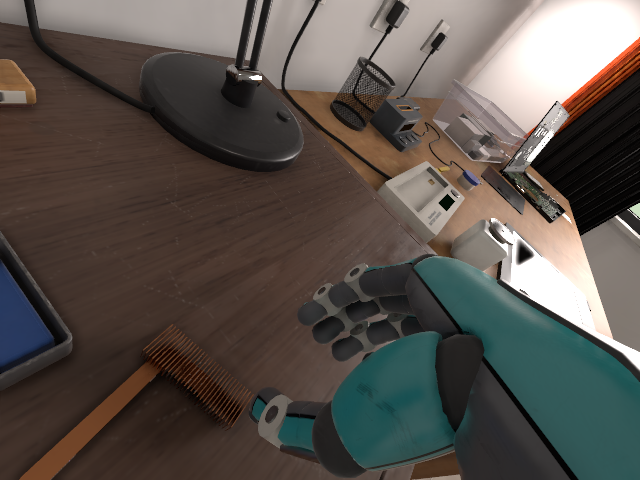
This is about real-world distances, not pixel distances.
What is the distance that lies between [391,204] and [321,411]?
16.11 inches

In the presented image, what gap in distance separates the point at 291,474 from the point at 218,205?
0.605 feet

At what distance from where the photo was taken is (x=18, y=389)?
0.12 m

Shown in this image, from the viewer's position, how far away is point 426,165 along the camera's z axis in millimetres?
601

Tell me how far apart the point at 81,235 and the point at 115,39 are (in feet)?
0.85

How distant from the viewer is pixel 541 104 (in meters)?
1.57

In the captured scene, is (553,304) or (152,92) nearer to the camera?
(152,92)

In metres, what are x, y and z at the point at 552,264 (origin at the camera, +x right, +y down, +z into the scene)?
(0.565, 0.060, 0.731)

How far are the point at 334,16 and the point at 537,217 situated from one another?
2.800ft

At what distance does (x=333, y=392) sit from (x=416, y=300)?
0.15 m

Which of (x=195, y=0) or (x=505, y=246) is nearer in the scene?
(x=195, y=0)

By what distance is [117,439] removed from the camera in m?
0.13

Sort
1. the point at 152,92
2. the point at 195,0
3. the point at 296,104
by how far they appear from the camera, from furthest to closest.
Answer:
the point at 296,104 > the point at 195,0 > the point at 152,92

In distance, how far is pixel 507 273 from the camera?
0.53m

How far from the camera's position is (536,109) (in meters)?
1.59

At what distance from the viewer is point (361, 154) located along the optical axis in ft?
1.73

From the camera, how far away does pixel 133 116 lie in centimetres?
25.1

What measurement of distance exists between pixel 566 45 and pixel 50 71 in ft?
6.61

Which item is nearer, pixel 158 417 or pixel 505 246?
pixel 158 417

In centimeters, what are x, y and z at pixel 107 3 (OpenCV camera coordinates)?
(-20.1, -22.4, 28.5)

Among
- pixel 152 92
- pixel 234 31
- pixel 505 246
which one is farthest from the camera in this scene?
pixel 505 246

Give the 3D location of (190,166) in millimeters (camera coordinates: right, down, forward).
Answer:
(-108, -61, 251)

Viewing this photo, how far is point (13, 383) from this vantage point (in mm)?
122
